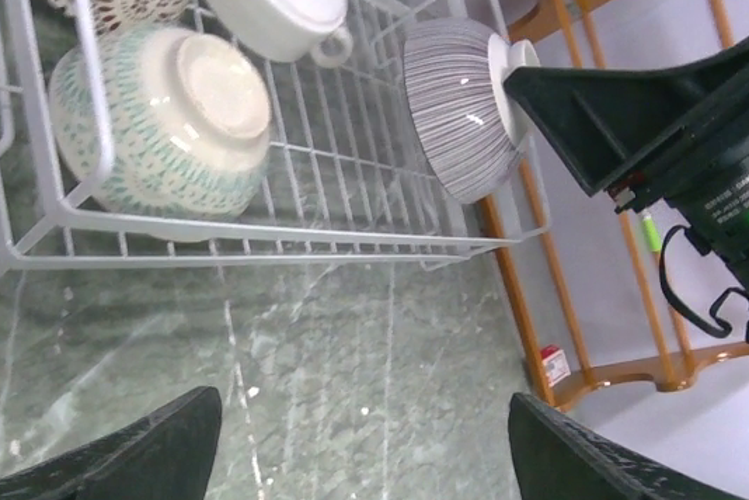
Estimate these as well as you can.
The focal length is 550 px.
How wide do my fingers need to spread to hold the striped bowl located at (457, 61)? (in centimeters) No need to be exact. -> 6
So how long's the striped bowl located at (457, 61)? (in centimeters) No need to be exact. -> 10
